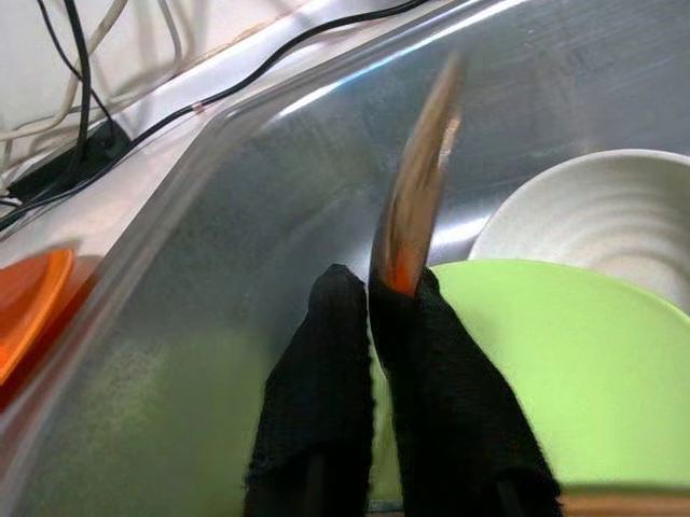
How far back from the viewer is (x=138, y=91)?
461mm

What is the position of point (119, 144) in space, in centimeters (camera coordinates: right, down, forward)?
(-24.5, -11.6, 46.2)

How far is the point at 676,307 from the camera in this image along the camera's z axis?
20.4cm

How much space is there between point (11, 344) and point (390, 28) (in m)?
0.33

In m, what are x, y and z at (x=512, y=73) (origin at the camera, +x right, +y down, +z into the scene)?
(0.117, -0.125, 0.301)

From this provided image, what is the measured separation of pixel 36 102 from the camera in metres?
0.49

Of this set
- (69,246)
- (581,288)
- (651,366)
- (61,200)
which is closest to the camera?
(651,366)

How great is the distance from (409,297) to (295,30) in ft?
1.27

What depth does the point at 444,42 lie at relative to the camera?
29.4cm

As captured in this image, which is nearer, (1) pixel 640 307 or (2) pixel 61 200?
(1) pixel 640 307

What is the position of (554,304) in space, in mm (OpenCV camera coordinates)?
(116, 29, 237)

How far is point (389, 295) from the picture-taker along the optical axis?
0.264 ft

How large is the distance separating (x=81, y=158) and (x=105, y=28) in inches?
5.52

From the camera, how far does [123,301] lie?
226 millimetres

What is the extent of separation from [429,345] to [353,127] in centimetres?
29.2

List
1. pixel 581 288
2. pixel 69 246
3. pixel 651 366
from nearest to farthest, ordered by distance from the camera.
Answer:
pixel 651 366 < pixel 581 288 < pixel 69 246

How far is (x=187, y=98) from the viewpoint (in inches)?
17.41

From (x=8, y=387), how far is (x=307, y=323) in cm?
17.8

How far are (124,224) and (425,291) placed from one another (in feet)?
0.94

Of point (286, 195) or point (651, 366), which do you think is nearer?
point (651, 366)

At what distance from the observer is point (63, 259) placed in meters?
0.23

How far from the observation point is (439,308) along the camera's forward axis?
0.07 metres

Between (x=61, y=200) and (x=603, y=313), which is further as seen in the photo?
(x=61, y=200)
